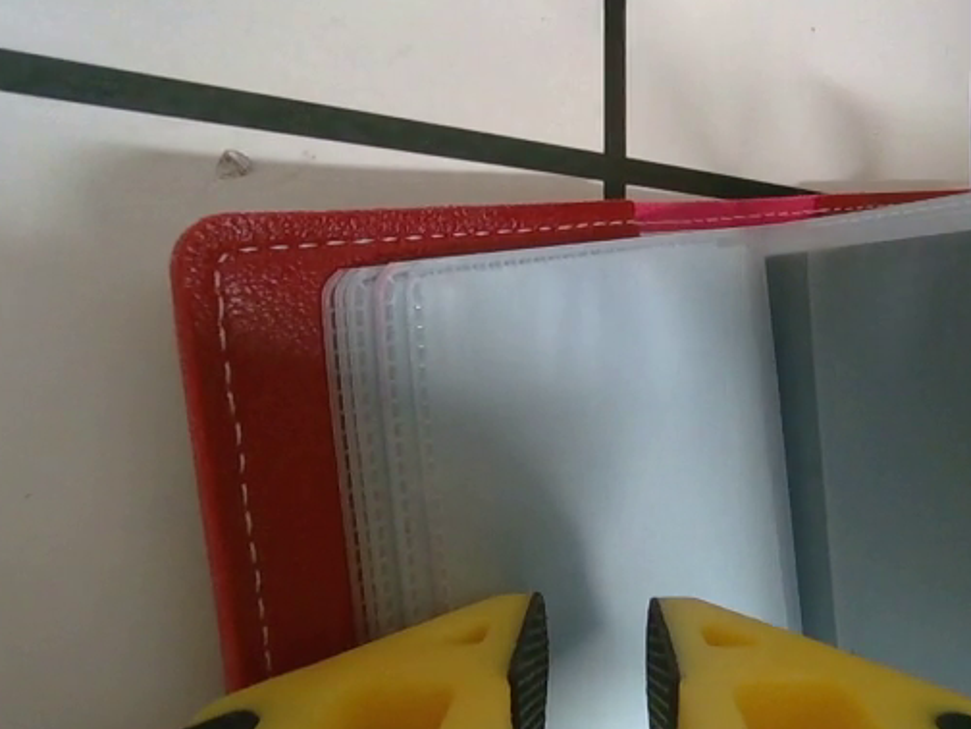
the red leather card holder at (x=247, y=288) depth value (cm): 8
